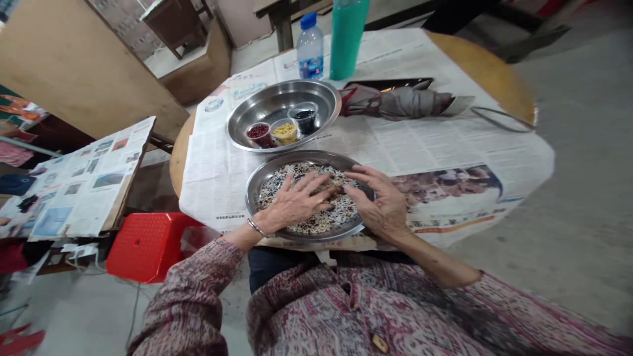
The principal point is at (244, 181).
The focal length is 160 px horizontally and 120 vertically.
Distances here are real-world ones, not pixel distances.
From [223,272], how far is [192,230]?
0.960 meters

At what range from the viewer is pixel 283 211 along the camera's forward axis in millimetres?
297

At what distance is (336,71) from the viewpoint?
42.2 cm

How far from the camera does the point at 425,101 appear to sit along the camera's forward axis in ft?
0.946

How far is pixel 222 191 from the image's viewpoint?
1.459 ft

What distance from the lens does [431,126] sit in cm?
30.7

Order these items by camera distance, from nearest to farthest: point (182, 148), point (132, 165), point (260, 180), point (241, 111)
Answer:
point (260, 180), point (241, 111), point (182, 148), point (132, 165)

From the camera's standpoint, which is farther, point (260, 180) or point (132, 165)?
point (132, 165)

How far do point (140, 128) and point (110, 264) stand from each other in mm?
959

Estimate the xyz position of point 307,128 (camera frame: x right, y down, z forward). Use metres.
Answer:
(0.156, -0.174, 0.392)

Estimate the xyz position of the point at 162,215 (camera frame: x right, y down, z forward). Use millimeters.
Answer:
(-320, 176, 617)

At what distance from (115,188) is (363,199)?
102.2 centimetres

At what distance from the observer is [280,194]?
0.332m

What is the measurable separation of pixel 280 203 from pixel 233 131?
28.9 cm

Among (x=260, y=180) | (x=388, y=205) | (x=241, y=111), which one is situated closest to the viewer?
(x=388, y=205)

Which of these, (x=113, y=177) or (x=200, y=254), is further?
(x=113, y=177)

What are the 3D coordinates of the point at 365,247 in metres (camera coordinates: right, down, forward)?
(0.217, 0.155, 0.284)

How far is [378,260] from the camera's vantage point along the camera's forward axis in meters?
0.306

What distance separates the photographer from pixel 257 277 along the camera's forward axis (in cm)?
35.8

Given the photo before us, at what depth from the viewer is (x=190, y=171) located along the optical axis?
21.21 inches

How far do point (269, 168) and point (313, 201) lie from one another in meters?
0.141

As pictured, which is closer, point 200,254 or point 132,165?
point 200,254

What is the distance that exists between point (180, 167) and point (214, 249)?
1.376 feet
